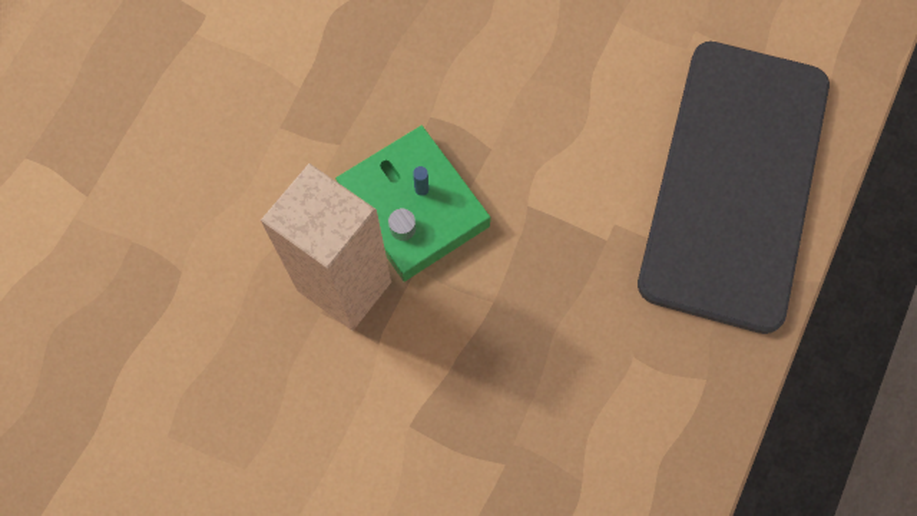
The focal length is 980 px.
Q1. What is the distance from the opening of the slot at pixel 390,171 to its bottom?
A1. 0.8 centimetres

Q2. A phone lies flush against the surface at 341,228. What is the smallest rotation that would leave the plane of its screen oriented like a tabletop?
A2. 0 degrees

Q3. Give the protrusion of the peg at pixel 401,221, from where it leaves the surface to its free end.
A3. 1.1 centimetres

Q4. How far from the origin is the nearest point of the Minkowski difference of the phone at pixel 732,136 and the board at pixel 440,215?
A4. 8.3 centimetres

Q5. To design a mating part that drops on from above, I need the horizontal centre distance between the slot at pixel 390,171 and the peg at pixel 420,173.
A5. 2.0 centimetres

